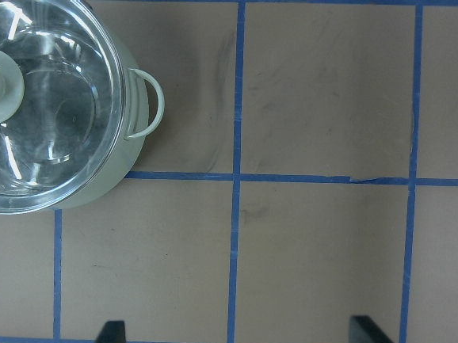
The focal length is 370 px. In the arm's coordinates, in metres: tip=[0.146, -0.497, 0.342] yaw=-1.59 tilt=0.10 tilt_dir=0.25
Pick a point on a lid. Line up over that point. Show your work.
Lid: at (47, 127)
Spot straight below the gripper: (223, 233)
Error right in the image ≈ -0.184 m
Error up in the image ≈ 0.126 m
Image right, in the arm's axes = (cos(yaw), sin(yaw)) = (cos(-1.59), sin(-1.59)) = (-0.019, -1.000)
Image up, in the arm's axes = (-sin(yaw), cos(yaw)) = (1.000, -0.019)
Move = error right × image right + error up × image up = -0.184 × (-0.019, -1.000) + 0.126 × (1.000, -0.019) = (0.129, 0.182) m
Goal = tip + move = (0.146, -0.497) + (0.129, 0.182) = (0.275, -0.315) m
Distance to move = √(0.129² + 0.182²) = 0.223 m
Lined up before moving (within 0.02 m)? 0.223 ≥ 0.02, so no
